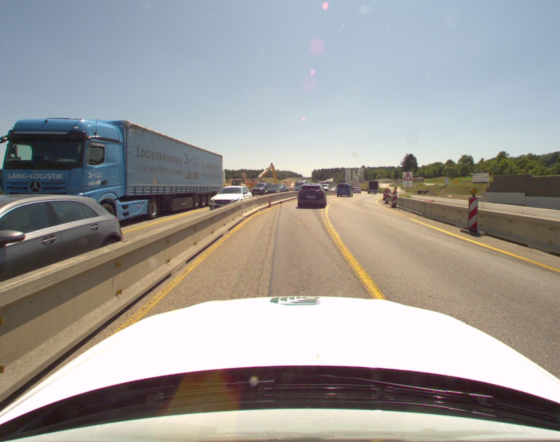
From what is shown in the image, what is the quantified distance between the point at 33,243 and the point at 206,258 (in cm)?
305

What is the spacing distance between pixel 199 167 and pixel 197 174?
0.62 metres

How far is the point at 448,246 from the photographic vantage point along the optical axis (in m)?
7.59

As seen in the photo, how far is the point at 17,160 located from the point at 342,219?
38.1 ft

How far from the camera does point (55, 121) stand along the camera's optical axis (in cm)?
955

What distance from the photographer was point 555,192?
42.2 m

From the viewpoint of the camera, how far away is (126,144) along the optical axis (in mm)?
11494

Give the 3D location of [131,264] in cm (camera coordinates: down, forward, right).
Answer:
(56, 423, -198)

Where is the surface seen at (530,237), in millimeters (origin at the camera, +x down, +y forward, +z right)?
(426, 7781, 6533)

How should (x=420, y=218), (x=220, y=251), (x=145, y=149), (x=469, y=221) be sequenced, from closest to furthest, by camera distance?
1. (x=220, y=251)
2. (x=469, y=221)
3. (x=145, y=149)
4. (x=420, y=218)

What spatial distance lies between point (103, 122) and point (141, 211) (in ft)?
12.8

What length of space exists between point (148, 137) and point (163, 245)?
9.80m

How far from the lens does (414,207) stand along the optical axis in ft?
57.1

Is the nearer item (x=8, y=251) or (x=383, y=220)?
(x=8, y=251)

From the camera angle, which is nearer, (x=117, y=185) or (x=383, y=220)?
(x=117, y=185)

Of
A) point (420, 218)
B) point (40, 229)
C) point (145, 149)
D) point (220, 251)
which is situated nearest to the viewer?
point (40, 229)

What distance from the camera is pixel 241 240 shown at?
8.39m

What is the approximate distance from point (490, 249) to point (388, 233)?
9.24 feet

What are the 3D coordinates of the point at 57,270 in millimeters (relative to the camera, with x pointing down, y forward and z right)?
(417, 2812, -1952)

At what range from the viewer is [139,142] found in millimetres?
12644

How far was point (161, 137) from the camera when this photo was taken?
47.2ft

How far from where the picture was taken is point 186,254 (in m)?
6.10

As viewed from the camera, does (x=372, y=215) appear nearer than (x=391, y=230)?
No
